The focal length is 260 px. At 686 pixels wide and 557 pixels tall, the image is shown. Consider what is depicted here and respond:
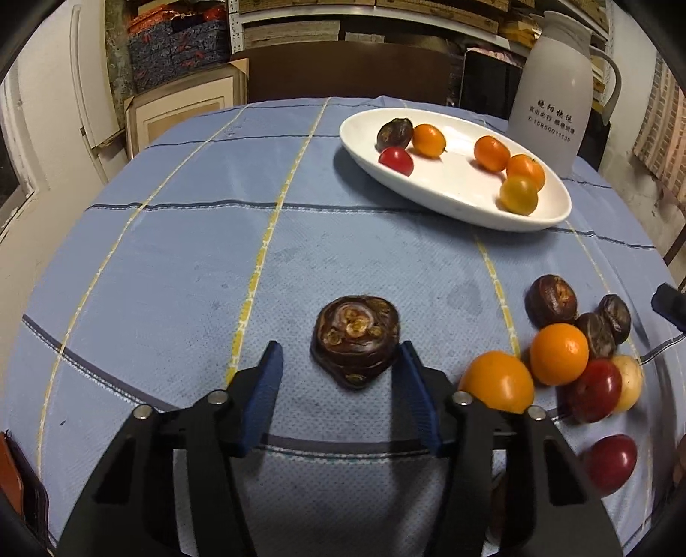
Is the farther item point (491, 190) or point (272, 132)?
point (272, 132)

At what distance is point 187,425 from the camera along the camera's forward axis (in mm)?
60

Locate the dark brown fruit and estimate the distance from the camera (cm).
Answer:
[356, 339], 10.9 cm

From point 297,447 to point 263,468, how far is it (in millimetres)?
19

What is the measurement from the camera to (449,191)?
0.703ft

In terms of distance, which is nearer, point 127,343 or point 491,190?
point 127,343

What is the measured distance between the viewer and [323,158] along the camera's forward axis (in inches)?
10.11

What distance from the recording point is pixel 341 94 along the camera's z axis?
85.6 cm

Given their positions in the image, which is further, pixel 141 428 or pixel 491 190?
pixel 491 190

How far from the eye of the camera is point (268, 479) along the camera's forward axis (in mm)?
88

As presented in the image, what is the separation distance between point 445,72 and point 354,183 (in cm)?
102.6

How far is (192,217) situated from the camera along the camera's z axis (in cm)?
19.5

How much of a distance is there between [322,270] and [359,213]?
62 millimetres

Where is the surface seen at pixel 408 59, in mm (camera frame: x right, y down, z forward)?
(271, -877, 736)

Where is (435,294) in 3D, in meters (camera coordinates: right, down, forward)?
(0.057, 0.007, 0.150)

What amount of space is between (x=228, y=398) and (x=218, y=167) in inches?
10.32

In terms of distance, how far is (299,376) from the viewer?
12.0cm

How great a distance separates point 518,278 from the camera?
159mm
